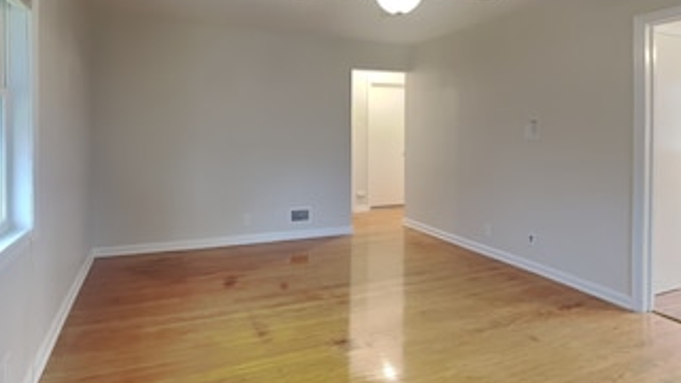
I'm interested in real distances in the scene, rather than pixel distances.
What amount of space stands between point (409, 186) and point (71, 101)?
4.13 metres

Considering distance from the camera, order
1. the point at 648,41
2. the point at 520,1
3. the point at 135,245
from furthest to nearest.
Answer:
the point at 135,245, the point at 520,1, the point at 648,41

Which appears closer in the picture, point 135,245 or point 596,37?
point 596,37

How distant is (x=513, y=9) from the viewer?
14.5ft

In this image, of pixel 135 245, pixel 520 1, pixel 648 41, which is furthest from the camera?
pixel 135 245

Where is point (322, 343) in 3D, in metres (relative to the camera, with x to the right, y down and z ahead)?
(-0.12, 0.89, 3.08)

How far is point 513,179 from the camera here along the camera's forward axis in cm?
470

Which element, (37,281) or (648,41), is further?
(648,41)

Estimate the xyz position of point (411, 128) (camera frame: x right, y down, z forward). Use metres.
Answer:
(0.89, -0.83, 6.36)

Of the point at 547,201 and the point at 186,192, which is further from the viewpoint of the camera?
the point at 186,192

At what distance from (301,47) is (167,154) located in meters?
1.90

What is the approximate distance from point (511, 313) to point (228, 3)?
10.9ft

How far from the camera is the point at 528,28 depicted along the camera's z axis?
4.36 m

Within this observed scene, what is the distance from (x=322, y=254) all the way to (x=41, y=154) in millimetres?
3041

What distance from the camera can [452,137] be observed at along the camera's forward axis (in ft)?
18.3

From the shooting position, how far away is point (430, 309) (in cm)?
367

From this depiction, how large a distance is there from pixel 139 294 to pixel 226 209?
1.70m

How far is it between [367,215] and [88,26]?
4.51m

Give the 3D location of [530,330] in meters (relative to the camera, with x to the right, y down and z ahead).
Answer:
(1.20, 0.87, 3.31)

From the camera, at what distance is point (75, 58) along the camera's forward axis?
3.59m

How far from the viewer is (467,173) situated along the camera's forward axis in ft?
17.6

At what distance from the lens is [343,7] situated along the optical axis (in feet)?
13.9

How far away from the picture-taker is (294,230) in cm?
582
